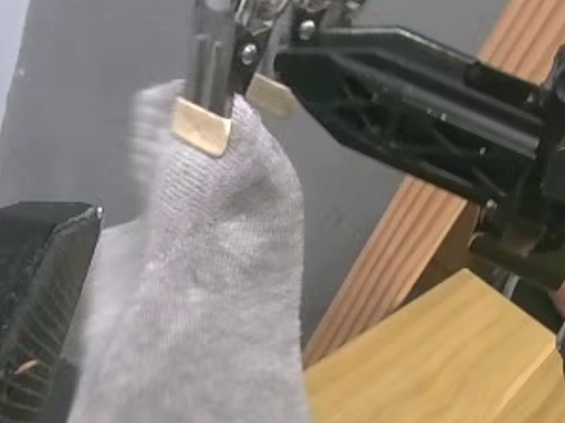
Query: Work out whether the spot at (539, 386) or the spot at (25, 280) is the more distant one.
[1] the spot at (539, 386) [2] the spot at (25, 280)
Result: 1
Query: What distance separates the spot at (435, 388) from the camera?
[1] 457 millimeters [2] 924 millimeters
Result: 1
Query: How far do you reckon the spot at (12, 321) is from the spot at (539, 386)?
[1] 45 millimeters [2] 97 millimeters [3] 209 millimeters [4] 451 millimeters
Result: 4
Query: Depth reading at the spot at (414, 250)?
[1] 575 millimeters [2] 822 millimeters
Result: 1
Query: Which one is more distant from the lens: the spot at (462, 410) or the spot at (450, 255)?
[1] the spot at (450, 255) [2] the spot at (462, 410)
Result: 1
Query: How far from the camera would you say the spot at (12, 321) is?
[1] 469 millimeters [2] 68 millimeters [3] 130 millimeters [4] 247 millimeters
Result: 2
